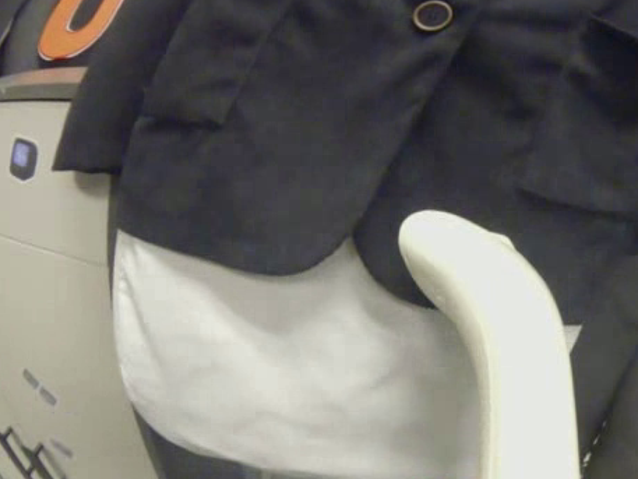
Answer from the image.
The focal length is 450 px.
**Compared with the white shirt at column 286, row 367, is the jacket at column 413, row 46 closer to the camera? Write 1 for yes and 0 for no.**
1

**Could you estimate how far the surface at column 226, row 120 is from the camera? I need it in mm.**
270 mm.

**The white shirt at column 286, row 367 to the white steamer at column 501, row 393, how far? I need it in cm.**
21.8 cm.

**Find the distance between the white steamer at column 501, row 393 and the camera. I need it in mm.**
110 mm.

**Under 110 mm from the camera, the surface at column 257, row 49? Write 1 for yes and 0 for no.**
0

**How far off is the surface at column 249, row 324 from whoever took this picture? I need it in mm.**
304 mm.

